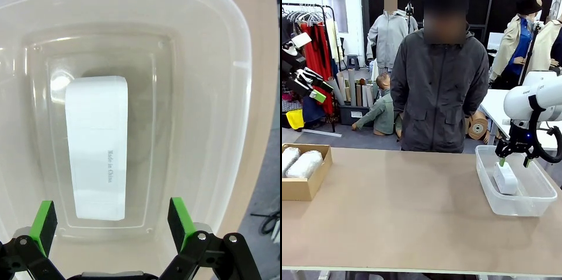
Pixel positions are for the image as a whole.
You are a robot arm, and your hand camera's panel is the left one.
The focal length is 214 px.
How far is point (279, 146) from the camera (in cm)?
121.6
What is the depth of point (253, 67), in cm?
20.5
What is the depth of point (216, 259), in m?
0.086
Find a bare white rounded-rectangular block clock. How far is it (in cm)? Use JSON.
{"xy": [96, 146], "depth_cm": 16.5}
